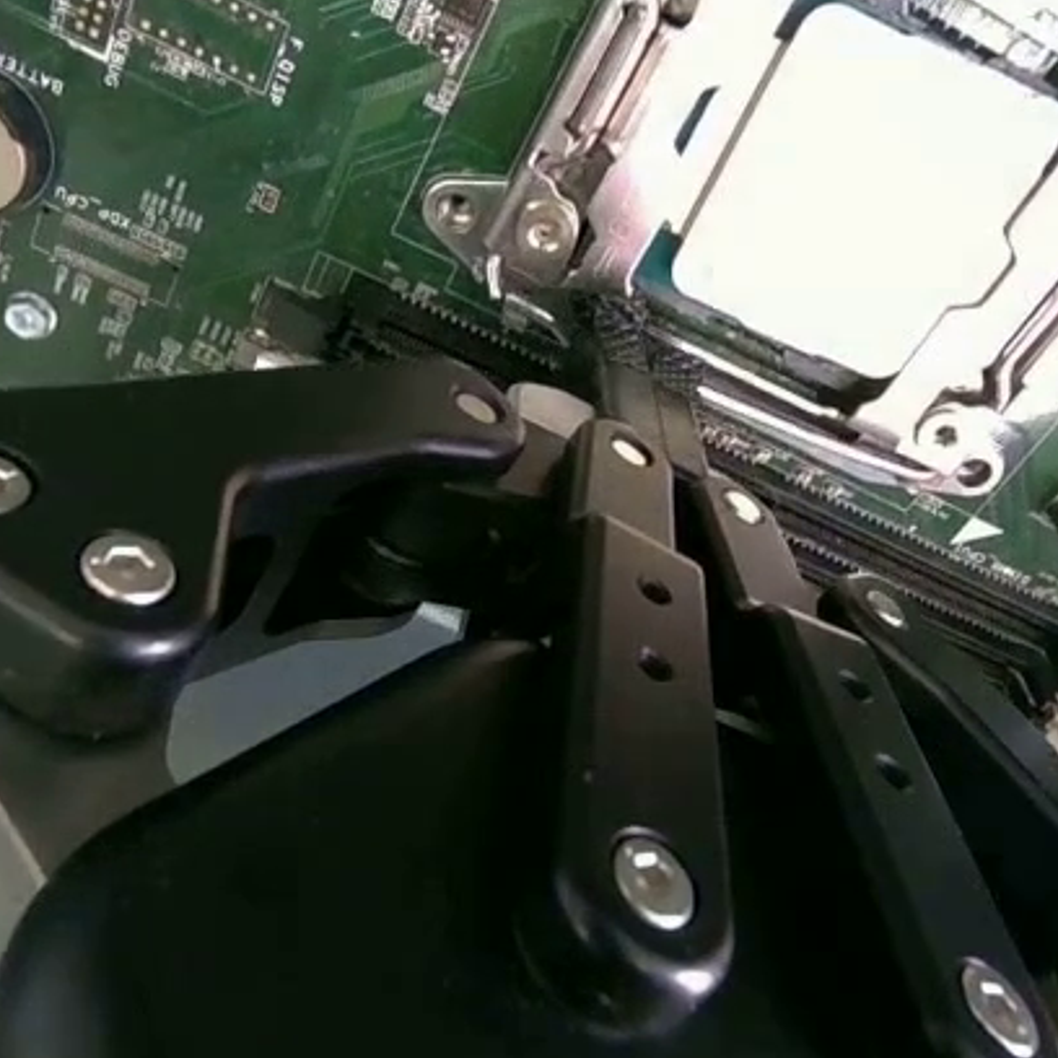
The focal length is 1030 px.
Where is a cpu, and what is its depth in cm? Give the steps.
Position in the image: (872, 154)
Edge pixels: (797, 345), (945, 48)
Span in the image = √((945 − 797)² + (345 − 48)²) = 332 px
True span ≈ 4.3 cm
Depth = focal length × true span ÷ span in the image = 1030 × 4.3 ÷ 332 = 13.3 cm
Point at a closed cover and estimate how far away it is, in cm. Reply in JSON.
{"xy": [963, 387], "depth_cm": 15.9}
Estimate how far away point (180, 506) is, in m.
0.079
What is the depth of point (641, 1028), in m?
0.061
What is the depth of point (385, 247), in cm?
15.2
